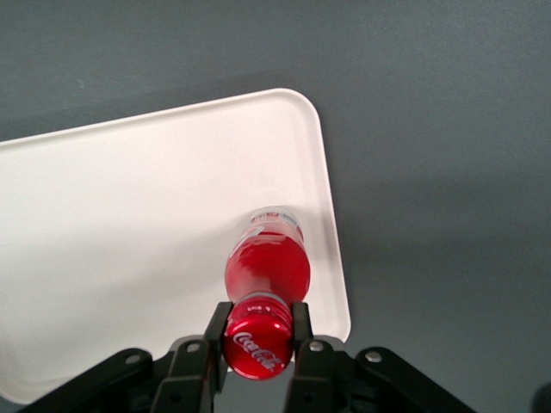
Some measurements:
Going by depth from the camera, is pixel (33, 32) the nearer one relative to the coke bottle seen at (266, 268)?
Nope

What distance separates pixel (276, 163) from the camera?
It's about 30.7cm away.

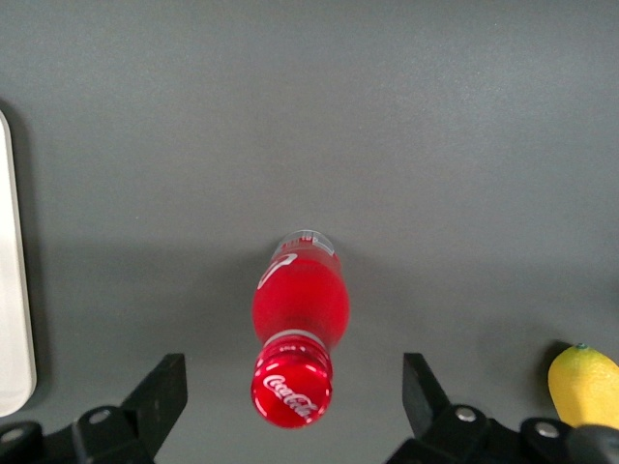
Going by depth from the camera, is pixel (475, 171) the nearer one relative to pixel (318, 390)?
Nope

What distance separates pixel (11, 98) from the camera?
It's about 28.0cm away.

